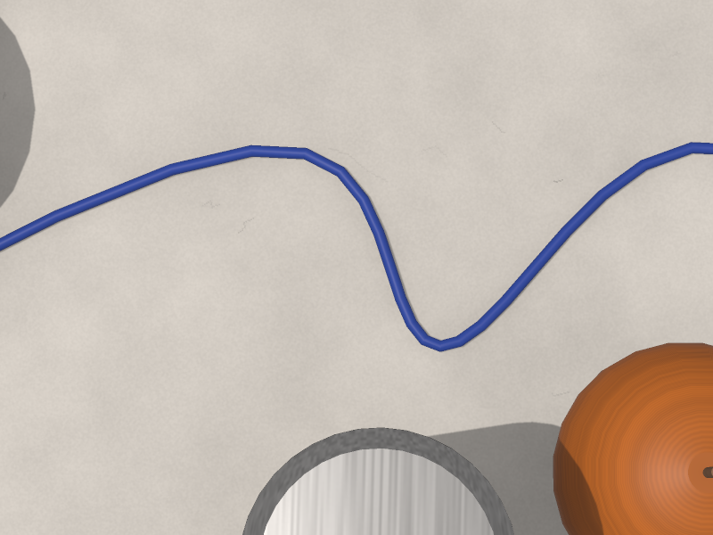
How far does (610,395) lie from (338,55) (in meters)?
0.123

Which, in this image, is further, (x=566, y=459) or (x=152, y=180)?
(x=152, y=180)

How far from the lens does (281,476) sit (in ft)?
1.115

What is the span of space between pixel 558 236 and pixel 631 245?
0.066ft

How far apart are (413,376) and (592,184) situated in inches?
2.77

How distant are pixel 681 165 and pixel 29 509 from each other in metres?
0.194

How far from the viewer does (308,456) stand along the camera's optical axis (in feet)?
1.115

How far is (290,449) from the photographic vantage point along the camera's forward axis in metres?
0.471

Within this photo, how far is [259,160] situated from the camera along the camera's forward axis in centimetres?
48.1

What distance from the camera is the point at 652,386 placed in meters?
0.422

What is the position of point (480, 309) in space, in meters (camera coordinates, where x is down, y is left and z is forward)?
(0.011, -0.033, 0.476)

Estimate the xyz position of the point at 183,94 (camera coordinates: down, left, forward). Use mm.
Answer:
(-47, 47, 483)

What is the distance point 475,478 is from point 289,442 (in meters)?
0.138

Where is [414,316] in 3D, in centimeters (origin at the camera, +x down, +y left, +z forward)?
(1.3, -1.5, 47.3)

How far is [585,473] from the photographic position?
0.423 m

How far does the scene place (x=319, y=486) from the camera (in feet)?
1.105

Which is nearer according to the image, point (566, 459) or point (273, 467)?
point (566, 459)

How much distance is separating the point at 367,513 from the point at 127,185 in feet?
0.552

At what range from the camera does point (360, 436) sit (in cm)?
34.0

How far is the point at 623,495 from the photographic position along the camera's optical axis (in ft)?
1.363
